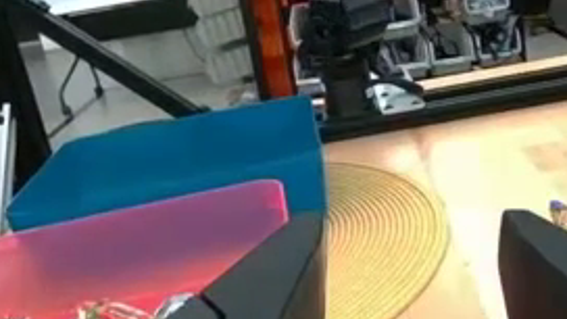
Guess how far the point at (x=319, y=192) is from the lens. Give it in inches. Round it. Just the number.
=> 21
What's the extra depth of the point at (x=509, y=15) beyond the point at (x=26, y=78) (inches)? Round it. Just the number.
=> 59
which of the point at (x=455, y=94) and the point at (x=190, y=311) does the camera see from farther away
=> point at (x=455, y=94)
